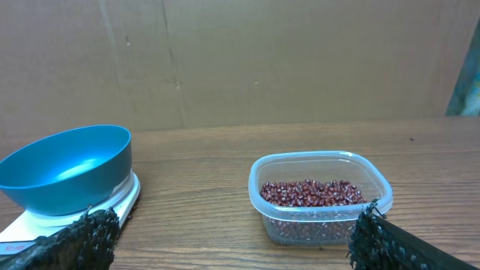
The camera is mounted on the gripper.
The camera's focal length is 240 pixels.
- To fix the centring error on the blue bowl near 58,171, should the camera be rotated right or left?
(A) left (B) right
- (A)
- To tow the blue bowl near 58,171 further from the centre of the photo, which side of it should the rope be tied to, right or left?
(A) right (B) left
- (B)
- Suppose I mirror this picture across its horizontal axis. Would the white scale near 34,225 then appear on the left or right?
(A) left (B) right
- (A)
